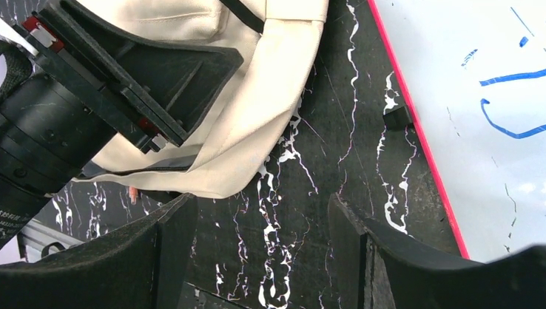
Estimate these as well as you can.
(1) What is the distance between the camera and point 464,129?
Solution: Approximately 18.8 centimetres.
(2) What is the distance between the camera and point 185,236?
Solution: Approximately 13.0 centimetres.
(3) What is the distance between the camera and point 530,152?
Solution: Approximately 15.3 centimetres.
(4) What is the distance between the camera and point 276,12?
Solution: Approximately 25.3 centimetres.
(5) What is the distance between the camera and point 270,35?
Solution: Approximately 26.2 centimetres.
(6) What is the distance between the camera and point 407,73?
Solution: Approximately 22.3 centimetres.
